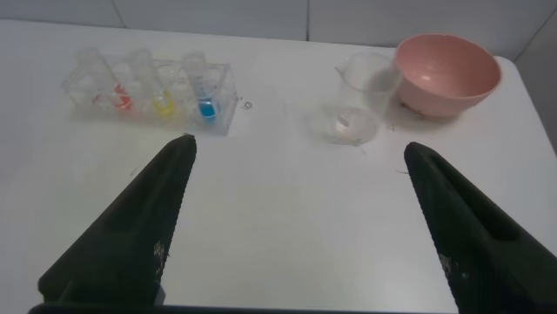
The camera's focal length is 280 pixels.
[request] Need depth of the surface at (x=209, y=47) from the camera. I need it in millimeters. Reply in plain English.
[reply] From the lens, the surface at (x=209, y=47) is about 570mm away.
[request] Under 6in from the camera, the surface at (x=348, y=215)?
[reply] No
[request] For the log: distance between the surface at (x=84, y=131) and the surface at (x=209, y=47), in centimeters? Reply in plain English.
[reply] Straight-line distance, the surface at (x=84, y=131) to the surface at (x=209, y=47): 27.6cm.
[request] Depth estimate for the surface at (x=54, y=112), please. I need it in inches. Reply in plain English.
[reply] In camera coordinates, the surface at (x=54, y=112) has a depth of 19.5in.
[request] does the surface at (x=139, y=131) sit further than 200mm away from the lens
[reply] Yes
